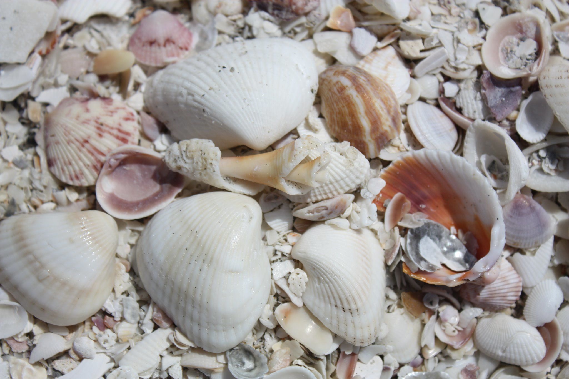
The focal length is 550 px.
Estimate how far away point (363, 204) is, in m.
0.170
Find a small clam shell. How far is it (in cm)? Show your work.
Position in the image: (86, 136)
Endpoints: (49, 167), (125, 105)
Size in pixels = sqrt((125 - 49)**2 + (167 - 105)**2) = 98 px
True size ~ 3.1 cm
Distance = focal length * true size / size in pixels = 550 * 3.1 / 98 = 17.4 cm
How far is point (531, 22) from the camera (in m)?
0.176
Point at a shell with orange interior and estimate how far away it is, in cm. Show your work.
Position in the image: (449, 206)
Endpoints: (408, 153), (493, 265)
Size in pixels = sqrt((493 - 408)**2 + (265 - 153)**2) = 141 px
True size ~ 4.3 cm
Distance = focal length * true size / size in pixels = 550 * 4.3 / 141 = 16.8 cm
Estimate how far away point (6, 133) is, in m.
0.178
